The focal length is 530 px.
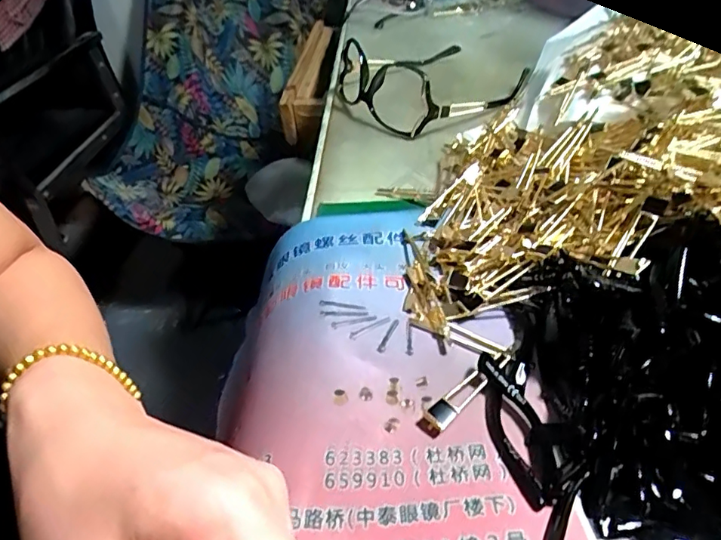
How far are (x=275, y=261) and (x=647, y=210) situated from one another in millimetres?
223

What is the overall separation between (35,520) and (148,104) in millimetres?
1295

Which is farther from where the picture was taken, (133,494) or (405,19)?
(405,19)

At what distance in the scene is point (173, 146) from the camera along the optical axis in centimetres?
127.2

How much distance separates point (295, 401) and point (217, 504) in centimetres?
11.1

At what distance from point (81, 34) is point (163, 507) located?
1.54 meters

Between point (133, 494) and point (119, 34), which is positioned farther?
point (119, 34)

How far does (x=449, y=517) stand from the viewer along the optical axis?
0.21 m

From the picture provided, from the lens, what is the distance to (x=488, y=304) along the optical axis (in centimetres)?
29.0

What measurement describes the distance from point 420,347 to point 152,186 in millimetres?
1086

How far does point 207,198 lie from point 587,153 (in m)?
1.04

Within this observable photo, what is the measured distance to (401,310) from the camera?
0.29 meters

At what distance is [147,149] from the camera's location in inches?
49.09

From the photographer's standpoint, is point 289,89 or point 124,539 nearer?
point 124,539

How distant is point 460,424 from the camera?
24.0 cm

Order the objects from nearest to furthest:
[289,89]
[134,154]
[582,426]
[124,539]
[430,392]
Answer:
[124,539] → [582,426] → [430,392] → [289,89] → [134,154]

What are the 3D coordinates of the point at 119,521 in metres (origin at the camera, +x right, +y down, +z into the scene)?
(-0.068, 0.071, 0.148)

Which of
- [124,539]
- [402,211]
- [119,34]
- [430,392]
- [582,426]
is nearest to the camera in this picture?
[124,539]

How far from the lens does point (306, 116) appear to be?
645mm

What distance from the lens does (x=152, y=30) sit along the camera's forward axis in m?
1.34

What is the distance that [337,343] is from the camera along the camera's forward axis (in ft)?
0.90

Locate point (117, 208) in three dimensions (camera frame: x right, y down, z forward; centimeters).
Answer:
(-51.0, -13.0, 110.9)

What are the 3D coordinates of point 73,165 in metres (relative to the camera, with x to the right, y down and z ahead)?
(-0.783, -0.287, 1.444)
